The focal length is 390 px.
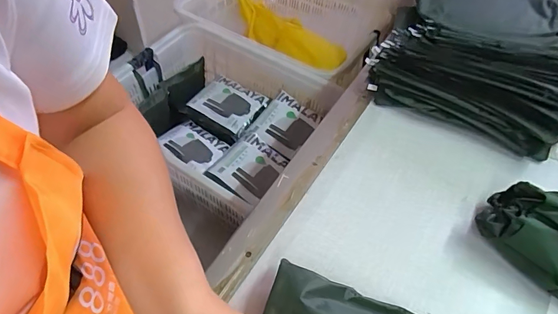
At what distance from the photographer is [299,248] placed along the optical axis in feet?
1.698

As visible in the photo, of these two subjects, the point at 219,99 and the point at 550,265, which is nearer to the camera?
the point at 550,265

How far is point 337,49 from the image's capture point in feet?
5.364

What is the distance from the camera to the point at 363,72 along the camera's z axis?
74.6 cm

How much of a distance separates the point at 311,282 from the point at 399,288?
130 millimetres

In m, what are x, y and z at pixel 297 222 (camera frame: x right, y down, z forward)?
(0.024, 0.093, 0.543)

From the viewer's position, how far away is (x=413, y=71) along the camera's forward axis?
0.679 m

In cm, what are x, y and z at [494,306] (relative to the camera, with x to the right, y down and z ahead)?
(26.2, 18.4, 49.1)

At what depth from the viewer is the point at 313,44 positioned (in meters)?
1.660

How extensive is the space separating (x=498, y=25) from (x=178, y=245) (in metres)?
0.767

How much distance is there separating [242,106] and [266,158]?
0.275 meters

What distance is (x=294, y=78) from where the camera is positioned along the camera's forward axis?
138.7 cm

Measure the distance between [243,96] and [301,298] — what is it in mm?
1126

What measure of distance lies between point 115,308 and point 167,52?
143.3 cm

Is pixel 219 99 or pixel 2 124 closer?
pixel 2 124

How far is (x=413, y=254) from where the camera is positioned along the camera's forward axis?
0.526 m

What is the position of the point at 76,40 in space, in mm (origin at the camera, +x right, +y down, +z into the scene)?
(-136, -78, 251)

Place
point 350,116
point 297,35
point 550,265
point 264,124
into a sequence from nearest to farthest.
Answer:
point 550,265 < point 350,116 < point 264,124 < point 297,35

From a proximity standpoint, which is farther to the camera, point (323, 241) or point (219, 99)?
point (219, 99)

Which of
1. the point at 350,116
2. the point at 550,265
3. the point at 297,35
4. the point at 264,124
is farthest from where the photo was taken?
the point at 297,35

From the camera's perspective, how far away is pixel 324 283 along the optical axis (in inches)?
17.32

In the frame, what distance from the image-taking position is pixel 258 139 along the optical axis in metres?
1.288

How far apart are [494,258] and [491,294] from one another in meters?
0.051
